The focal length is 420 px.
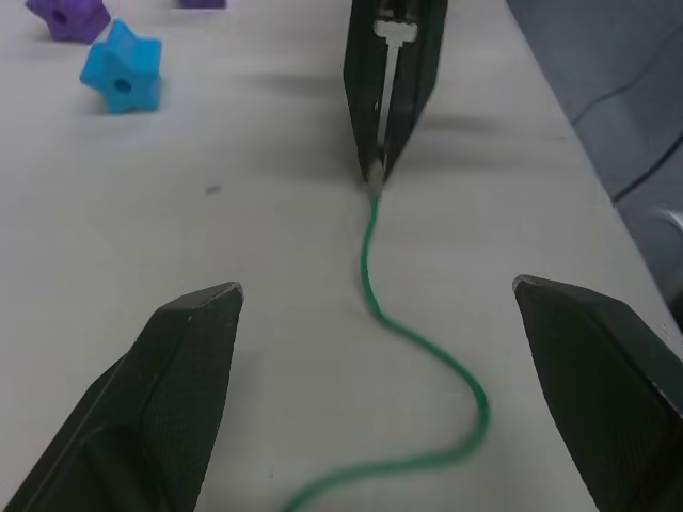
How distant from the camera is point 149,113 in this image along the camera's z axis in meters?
0.200

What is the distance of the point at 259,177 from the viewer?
174 mm

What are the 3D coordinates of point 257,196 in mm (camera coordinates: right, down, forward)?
(-34, -23, 168)

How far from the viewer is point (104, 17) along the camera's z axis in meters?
0.244

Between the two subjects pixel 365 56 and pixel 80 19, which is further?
pixel 80 19

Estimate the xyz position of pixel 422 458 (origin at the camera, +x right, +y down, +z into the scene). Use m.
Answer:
(0.021, 0.054, 0.111)

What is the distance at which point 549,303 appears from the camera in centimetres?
8.3

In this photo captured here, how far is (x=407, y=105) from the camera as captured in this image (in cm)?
15.4

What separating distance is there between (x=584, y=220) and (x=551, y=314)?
102 mm

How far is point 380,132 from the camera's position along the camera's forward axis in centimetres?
16.3

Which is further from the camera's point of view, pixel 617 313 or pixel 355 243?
pixel 355 243

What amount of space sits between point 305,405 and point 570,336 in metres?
0.073

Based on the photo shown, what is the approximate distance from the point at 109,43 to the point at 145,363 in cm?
17.3

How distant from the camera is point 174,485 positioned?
62 millimetres

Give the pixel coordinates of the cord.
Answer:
[366,273]

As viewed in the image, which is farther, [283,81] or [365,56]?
[283,81]

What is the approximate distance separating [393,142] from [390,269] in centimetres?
4.7

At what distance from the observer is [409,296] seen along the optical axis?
142mm
